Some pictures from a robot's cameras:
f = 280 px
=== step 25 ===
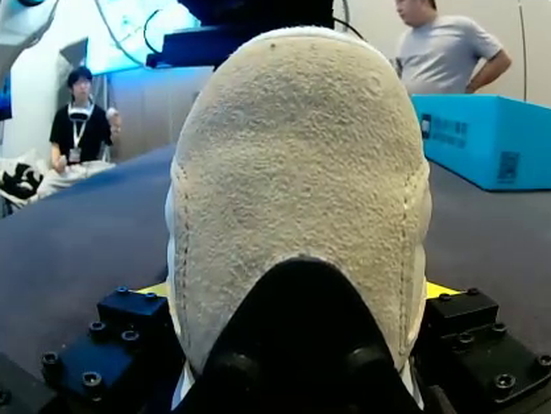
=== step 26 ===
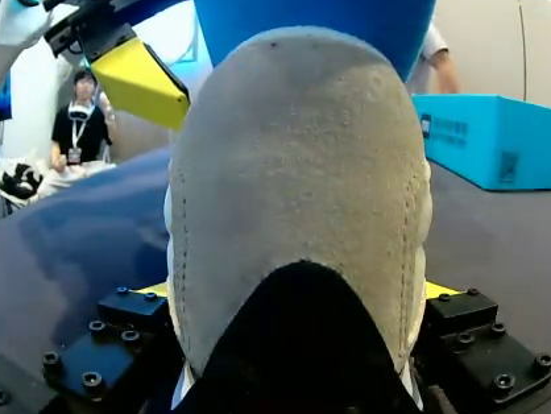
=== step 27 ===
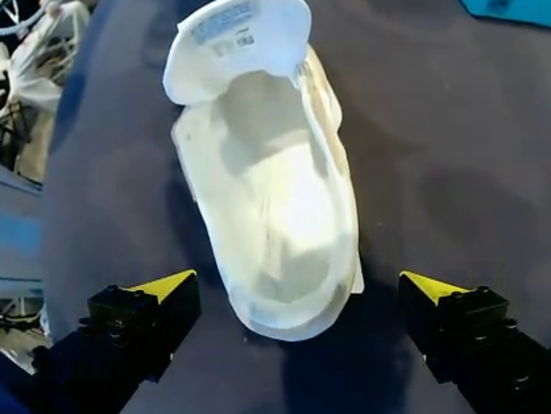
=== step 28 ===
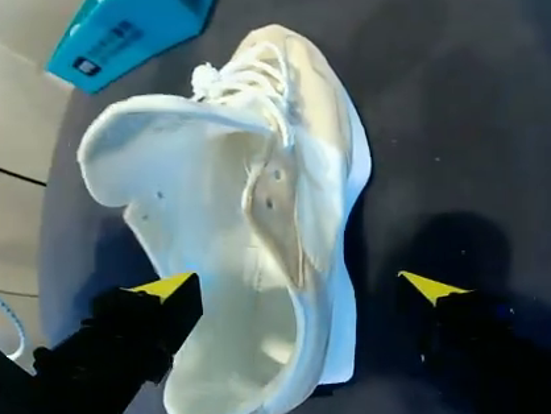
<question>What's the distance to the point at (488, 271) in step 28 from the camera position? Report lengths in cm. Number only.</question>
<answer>14</answer>
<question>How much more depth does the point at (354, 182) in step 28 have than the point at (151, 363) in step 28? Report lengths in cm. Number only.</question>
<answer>10</answer>
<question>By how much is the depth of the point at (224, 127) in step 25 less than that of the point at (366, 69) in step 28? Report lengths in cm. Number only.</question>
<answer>14</answer>
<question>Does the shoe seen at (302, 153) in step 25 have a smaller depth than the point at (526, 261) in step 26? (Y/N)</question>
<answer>Y</answer>
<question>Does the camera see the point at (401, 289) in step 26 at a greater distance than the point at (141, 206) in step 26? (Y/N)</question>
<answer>N</answer>
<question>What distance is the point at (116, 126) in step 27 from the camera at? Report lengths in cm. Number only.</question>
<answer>29</answer>
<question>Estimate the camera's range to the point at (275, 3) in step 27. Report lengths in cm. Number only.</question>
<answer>10</answer>
